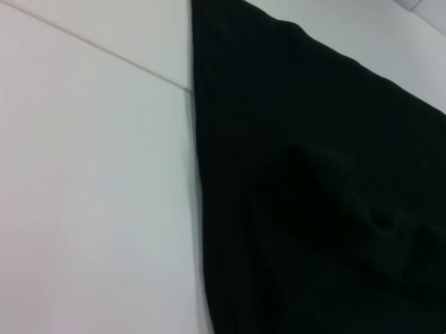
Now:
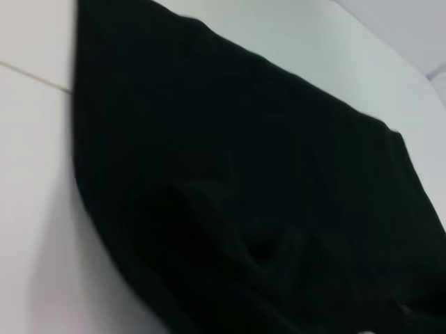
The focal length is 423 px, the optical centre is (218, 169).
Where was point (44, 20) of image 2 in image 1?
[165, 29]
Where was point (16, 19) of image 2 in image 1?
[143, 28]
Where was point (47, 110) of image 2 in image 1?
[174, 107]
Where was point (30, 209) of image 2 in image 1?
[168, 192]
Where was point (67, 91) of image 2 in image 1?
[188, 91]
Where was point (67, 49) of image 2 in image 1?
[185, 54]
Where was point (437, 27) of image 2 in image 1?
out of view
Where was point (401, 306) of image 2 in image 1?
out of view
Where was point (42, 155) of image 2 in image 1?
[174, 145]
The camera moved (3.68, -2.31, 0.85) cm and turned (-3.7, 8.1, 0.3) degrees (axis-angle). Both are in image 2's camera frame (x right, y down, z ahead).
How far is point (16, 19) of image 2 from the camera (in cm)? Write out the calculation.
Match in image 1: (143, 28)
Lens distortion: small
Corrected for the turn = (143, 28) rotated by (3.7, -8.1, -0.3) degrees = (76, -8)
Shift in x = 76 - 16 = 60 px
Pixels from centre = 76 - 218 = -142 px
Depth = (focal length * move right - pixels from centre * move ahead) / shift = (423 * 3.68 - (-142) * 0.85) / 60 = (1556.64 - (-120.7)) / 60 = 1677.34 / 60 = 28.0 cm
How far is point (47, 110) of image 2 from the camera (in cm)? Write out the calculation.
Match in image 1: (174, 107)
Lens distortion: small
Corrected for the turn = (174, 107) rotated by (3.7, -8.1, -0.3) degrees = (111, 77)
Shift in x = 111 - 47 = 64 px
Pixels from centre = 111 - 218 = -107 px
Depth = (focal length * move right - pixels from centre * move ahead) / shift = (423 * 3.68 - (-107) * 0.85) / 64 = (1556.64 - (-90.95)) / 64 = 1647.59 / 64 = 25.7 cm
